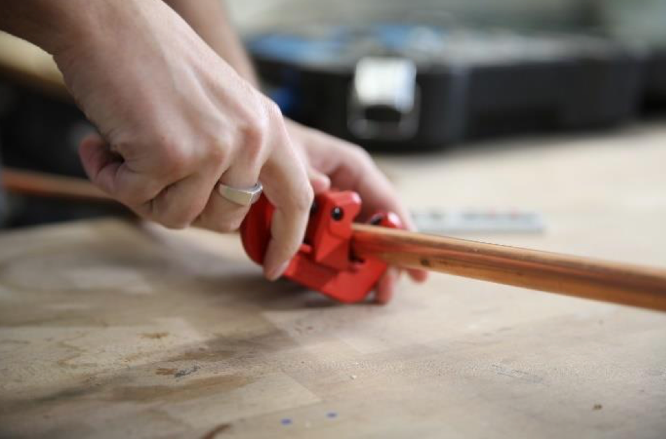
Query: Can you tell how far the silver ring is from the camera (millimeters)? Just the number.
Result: 508
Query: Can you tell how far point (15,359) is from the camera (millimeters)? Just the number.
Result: 517
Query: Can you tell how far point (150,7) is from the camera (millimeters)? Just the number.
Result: 481
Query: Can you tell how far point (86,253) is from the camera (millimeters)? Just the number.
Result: 668
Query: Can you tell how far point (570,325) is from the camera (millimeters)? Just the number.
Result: 565
